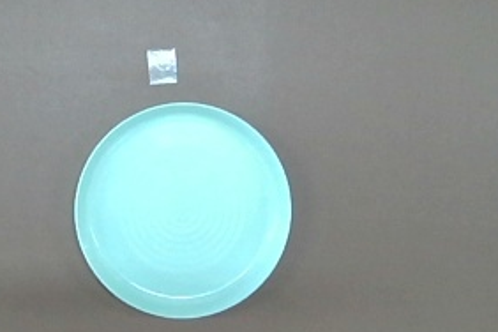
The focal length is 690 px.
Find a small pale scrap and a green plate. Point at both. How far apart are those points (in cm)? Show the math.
Small pale scrap: at (159, 60), depth: about 58.8 cm
Green plate: at (182, 195), depth: about 59.6 cm
Offset across the image: about 11.7 cm
Depth offset = 59.6 - 58.8 = 0.8 cm
Straight-line distance = sqrt(offset across the image^2 + depth offset^2) = sqrt(11.7^2 + 0.8^2) = 11.7 cm
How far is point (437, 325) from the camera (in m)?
0.62
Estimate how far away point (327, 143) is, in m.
0.60
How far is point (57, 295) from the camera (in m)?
0.60
